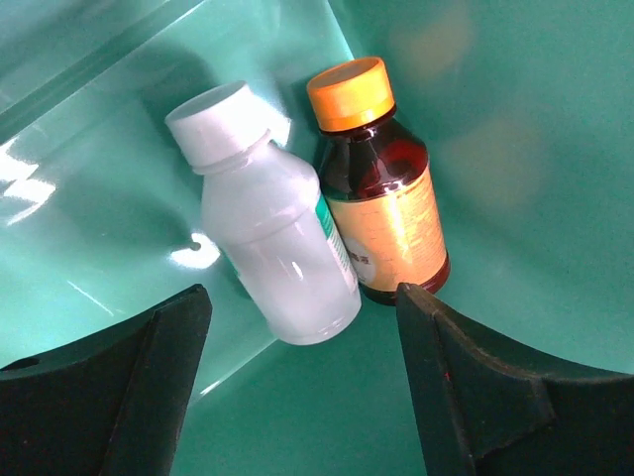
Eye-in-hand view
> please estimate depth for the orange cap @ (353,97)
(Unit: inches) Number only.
5.0
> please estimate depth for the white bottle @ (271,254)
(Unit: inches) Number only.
5.3
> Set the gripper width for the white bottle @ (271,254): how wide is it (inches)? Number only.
1.7
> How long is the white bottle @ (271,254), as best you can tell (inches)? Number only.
4.0
